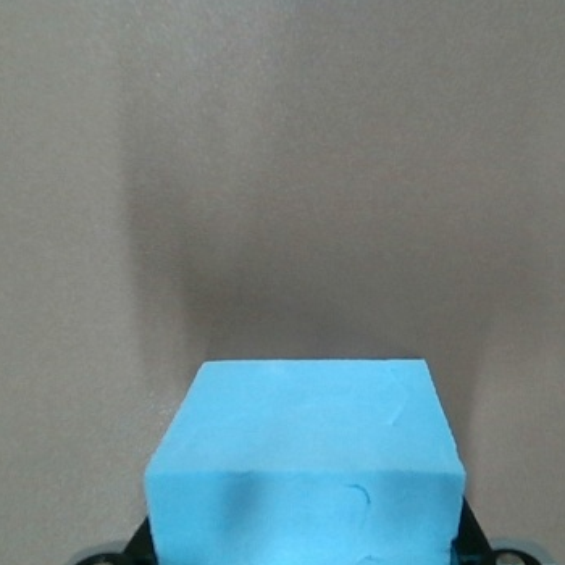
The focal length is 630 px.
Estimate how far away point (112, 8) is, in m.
0.150
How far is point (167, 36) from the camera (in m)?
0.152
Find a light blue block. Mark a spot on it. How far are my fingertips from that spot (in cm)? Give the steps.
Where the fingertips would meet: pixel (314, 501), depth: about 16.4 cm
Light blue block: pixel (304, 480), depth: about 11.6 cm
Forward = object depth - fingertip depth = 11.6 - 16.4 = -4.8 cm
Right of the fingertips: about 0.1 cm
Down from the fingertips: about -2.1 cm
Distance = sqrt(forward^2 + right^2 + down^2) = sqrt((-4.8)^2 + 0.1^2 + (-2.1)^2) = 5.2 cm
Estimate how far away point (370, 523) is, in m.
0.118
